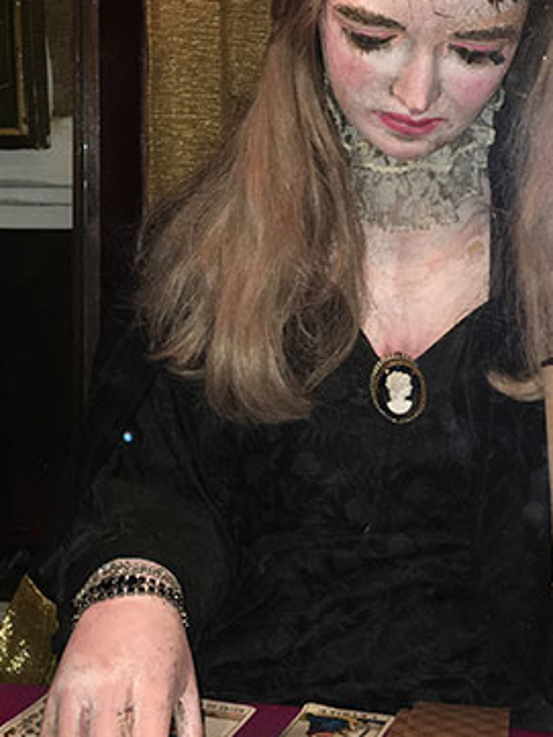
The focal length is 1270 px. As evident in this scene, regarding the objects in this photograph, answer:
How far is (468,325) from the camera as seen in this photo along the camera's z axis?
38.1 inches

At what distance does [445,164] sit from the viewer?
964mm

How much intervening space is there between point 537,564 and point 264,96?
0.43 meters

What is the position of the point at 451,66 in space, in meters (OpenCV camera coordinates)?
(0.13, -0.23, 0.95)

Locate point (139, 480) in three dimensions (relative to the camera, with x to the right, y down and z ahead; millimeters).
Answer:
(-115, 95, 1100)

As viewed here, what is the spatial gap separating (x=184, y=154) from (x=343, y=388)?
230 mm

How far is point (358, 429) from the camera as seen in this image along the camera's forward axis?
3.34 ft

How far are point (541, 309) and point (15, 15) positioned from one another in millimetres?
493

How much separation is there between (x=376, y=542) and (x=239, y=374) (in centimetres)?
18

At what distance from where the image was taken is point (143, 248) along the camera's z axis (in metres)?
1.05

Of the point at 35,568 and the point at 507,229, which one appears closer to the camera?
the point at 507,229

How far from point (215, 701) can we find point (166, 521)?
156 mm

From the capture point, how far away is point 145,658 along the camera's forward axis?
3.47ft

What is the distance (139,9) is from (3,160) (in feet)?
0.58

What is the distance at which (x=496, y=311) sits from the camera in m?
0.95

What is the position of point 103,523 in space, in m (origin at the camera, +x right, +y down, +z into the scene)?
(-0.15, 0.13, 1.11)

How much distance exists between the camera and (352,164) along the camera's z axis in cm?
100

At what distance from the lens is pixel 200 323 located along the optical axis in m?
1.07

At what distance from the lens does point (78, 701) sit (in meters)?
1.05
